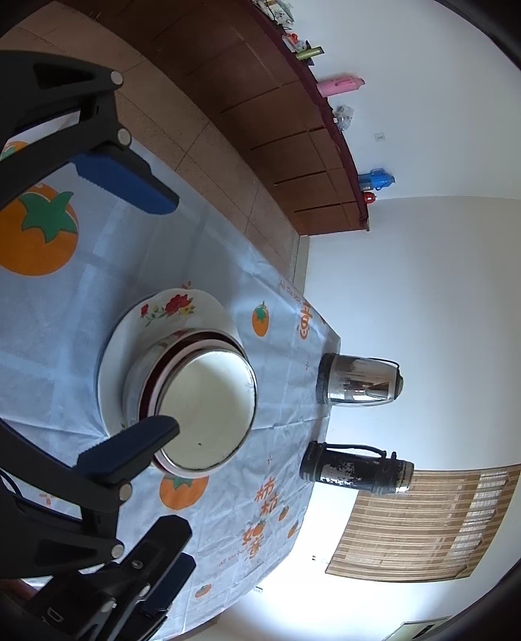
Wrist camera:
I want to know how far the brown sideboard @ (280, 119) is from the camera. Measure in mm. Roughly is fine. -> 1302
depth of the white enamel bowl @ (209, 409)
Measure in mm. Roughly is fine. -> 222
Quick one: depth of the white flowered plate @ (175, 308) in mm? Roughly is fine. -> 217
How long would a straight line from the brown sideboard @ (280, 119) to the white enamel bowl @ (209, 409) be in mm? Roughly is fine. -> 1820
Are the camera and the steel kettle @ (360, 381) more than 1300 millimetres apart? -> no
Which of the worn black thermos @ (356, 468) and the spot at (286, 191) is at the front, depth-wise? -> worn black thermos @ (356, 468)
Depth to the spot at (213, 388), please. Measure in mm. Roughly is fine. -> 228
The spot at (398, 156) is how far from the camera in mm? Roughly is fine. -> 1621
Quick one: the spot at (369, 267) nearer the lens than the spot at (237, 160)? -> no
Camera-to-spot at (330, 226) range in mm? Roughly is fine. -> 2299
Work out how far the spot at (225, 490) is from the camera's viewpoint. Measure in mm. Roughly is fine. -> 327
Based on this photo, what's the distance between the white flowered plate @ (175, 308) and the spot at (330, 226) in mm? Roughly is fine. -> 2443
